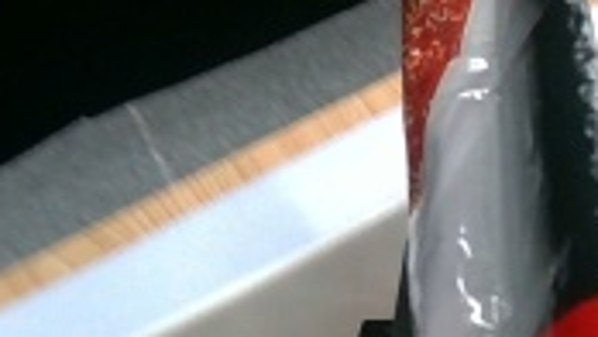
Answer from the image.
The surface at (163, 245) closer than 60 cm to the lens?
Yes
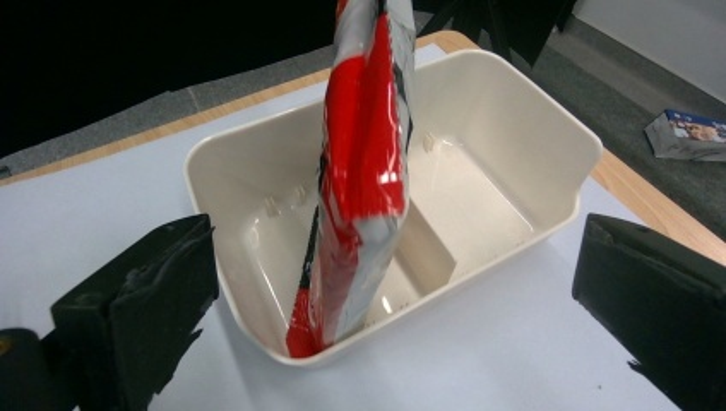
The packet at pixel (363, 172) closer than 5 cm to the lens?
No
